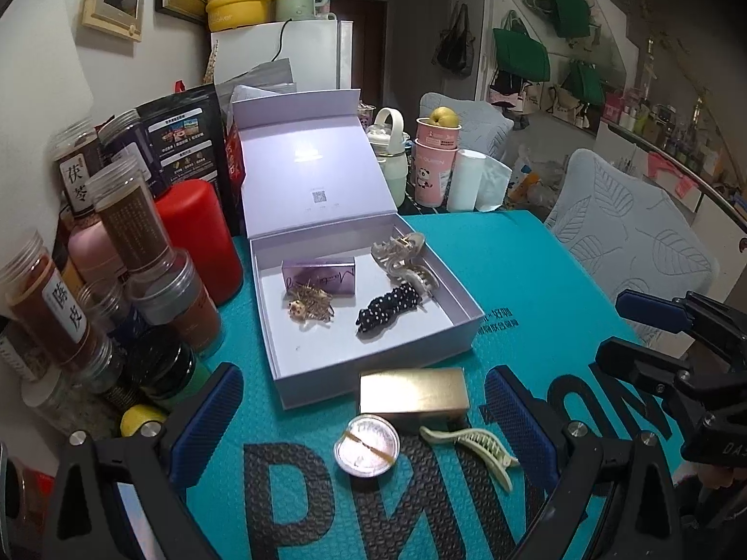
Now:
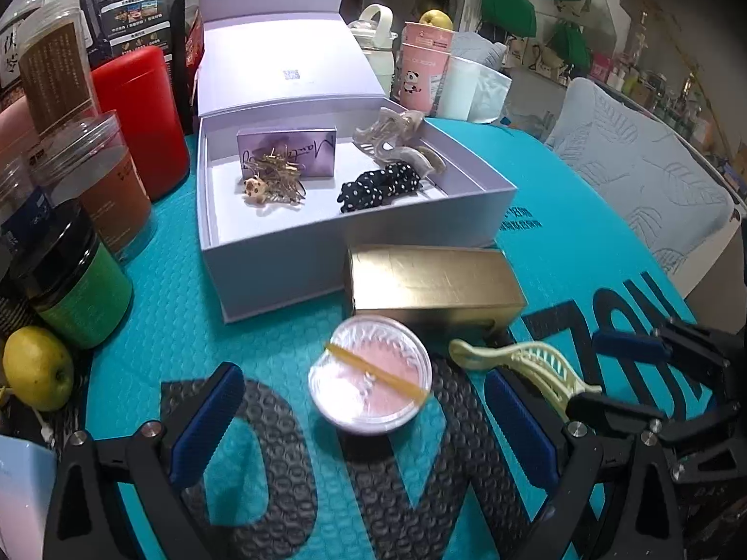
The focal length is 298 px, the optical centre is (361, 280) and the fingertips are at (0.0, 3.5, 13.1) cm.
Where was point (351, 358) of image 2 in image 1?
[356, 438]
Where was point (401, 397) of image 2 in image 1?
[381, 460]
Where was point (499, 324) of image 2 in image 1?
[453, 417]
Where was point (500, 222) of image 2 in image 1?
[479, 329]
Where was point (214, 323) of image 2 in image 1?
[276, 409]
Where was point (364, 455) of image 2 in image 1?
[362, 488]
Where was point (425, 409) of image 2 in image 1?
[400, 465]
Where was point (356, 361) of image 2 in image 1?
[359, 440]
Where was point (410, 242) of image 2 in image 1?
[401, 365]
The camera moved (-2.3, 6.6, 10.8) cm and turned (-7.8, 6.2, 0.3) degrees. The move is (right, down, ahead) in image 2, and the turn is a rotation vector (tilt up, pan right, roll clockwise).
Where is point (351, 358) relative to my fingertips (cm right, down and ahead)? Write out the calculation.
In image 1: (356, 438)
Lens distortion: too large to triangulate
Depth by eye: about 12.5 cm
Right of the camera = (x - centre x) * depth / focal length = (351 - 361) * 12.5 / 298 = -0.4 cm
Down from the camera = (y - centre y) * depth / focal length = (358 - 280) * 12.5 / 298 = 3.3 cm
From the fingertips = (right, down, depth) - fingertips = (-0.4, 3.3, 12.5) - (0.0, 3.5, 13.1) = (-0.4, -0.2, -0.6) cm
Between the fingers? yes
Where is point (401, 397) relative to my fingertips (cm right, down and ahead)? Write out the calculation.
In image 1: (381, 460)
Lens distortion: too large to triangulate
Depth by eye: about 11.7 cm
Right of the camera: about 1.7 cm
Down from the camera: about 4.9 cm
From the fingertips = (right, down, depth) - fingertips = (1.7, 4.9, 11.7) - (0.0, 3.5, 13.1) = (1.7, 1.4, -1.4) cm
Between the fingers? maybe
